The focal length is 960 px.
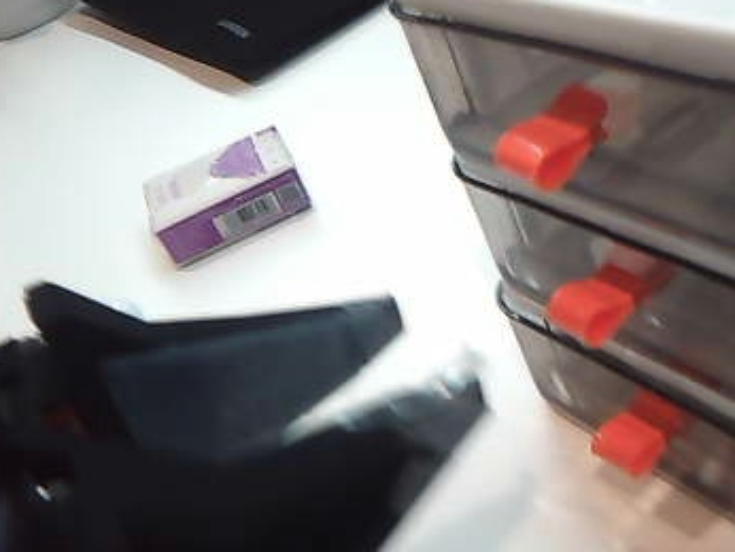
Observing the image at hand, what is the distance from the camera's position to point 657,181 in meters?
0.203

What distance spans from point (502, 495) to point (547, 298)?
7.0 centimetres

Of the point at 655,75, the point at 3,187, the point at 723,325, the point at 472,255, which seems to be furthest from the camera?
the point at 3,187

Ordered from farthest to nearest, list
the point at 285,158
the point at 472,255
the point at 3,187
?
the point at 3,187 → the point at 285,158 → the point at 472,255

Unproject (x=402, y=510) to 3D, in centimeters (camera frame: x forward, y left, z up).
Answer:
(19.0, -0.7, -4.7)

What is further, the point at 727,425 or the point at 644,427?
the point at 644,427

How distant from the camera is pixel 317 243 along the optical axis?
1.526 feet

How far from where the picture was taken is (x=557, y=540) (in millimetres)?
284

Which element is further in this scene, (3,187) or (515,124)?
(3,187)

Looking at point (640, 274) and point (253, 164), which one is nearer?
point (640, 274)

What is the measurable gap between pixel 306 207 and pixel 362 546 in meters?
0.318

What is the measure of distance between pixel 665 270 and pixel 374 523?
0.094 metres

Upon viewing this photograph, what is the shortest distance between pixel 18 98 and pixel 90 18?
0.455ft

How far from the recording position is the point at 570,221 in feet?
0.784

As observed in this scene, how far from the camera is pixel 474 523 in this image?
0.301 meters

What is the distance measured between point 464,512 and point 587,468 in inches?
1.65

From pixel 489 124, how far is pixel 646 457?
101mm

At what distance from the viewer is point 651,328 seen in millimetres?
243

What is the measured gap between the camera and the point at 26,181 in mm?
649

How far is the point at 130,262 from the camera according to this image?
1.691 ft

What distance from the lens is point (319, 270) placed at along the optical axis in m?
0.446

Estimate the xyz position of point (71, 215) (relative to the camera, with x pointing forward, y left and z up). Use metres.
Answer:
(0.585, 0.171, 0.035)

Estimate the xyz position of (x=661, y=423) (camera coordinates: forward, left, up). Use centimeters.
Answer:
(26.0, -8.1, -4.1)
